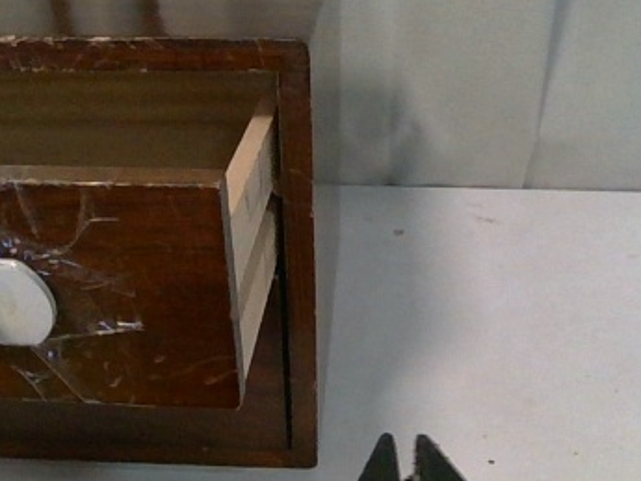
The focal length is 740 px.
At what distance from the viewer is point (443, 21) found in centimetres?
58.8

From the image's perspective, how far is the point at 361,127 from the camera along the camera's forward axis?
0.648m

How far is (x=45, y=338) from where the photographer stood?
0.731 ft

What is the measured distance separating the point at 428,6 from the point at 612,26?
144mm

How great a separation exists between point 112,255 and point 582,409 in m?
0.306

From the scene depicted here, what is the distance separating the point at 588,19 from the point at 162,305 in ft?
1.588

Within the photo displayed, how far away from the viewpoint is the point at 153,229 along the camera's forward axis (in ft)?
0.662

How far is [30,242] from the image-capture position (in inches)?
8.15

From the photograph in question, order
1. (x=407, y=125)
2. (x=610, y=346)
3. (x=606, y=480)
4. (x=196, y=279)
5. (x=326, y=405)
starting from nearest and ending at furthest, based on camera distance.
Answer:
(x=196, y=279)
(x=606, y=480)
(x=326, y=405)
(x=610, y=346)
(x=407, y=125)

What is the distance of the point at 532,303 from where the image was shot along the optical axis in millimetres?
512

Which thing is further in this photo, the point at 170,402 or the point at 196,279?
the point at 170,402

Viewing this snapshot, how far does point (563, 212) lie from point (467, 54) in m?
0.157

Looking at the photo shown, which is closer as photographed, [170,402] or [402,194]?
[170,402]

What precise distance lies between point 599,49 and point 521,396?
1.022ft

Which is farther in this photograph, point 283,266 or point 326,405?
point 326,405

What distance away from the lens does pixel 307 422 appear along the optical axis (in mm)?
354

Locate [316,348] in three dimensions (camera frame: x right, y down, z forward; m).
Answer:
(-0.002, 0.049, 0.333)

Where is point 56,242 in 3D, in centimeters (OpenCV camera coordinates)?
(-7.3, 0.1, 20.6)

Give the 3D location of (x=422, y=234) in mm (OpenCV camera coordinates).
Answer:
(83, -4, 600)

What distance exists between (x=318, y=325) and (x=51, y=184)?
6.54 inches

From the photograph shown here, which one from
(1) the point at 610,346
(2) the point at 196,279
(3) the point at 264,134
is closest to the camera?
(2) the point at 196,279

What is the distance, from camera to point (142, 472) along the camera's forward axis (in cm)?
37.0

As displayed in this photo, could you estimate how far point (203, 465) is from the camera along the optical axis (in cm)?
37.1
